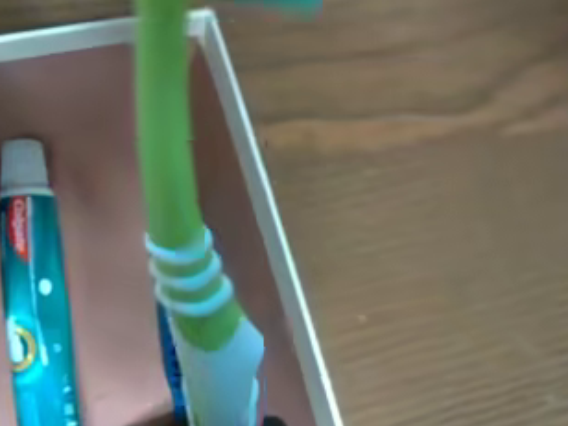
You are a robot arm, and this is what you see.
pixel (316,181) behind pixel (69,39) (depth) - 11.2 cm
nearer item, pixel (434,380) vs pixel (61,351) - Pixel (61,351)
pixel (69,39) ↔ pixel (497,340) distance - 22.7 cm
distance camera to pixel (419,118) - 29.9 cm
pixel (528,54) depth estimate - 32.9 cm
